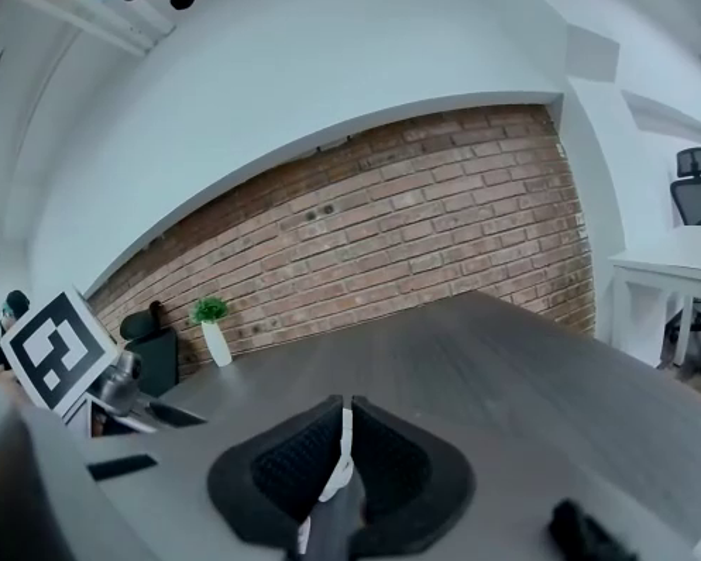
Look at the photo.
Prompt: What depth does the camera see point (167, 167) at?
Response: 0.702 m or so.

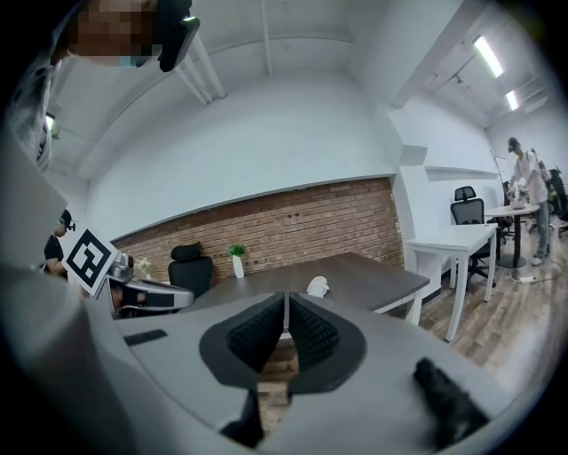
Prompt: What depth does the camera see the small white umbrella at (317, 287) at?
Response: 0.560 m or so.

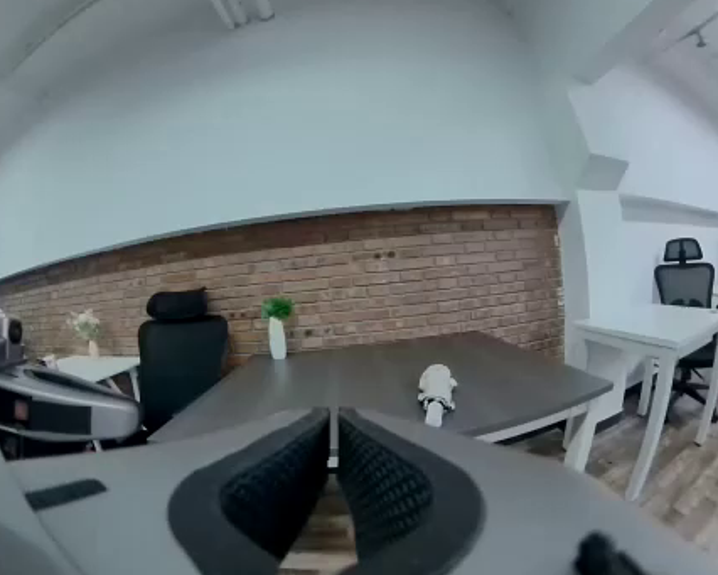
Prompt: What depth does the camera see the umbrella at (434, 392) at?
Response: 0.606 m or so.

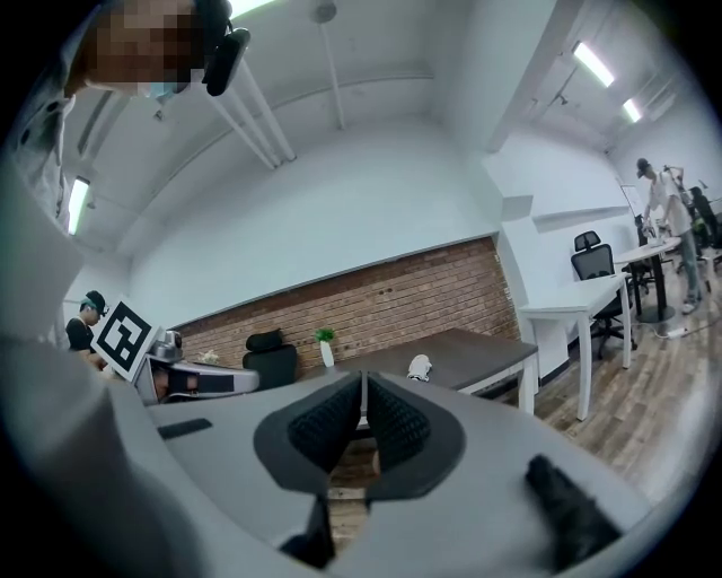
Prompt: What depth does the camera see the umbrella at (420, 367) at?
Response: 0.653 m or so.

